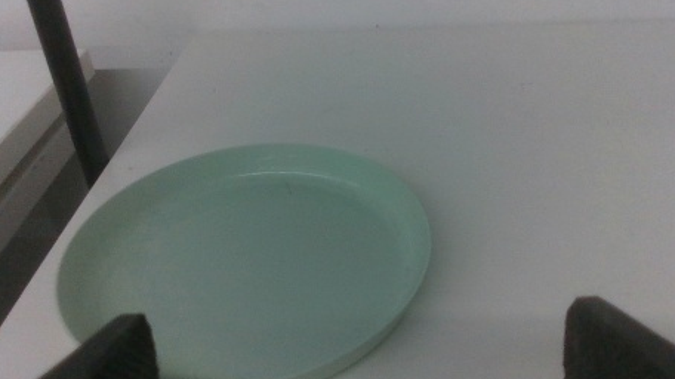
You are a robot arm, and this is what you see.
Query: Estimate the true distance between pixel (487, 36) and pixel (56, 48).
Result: 37.1 cm
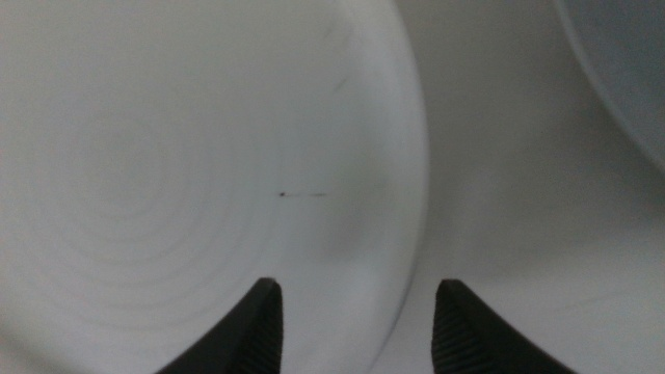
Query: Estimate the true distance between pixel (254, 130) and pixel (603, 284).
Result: 11.2 cm
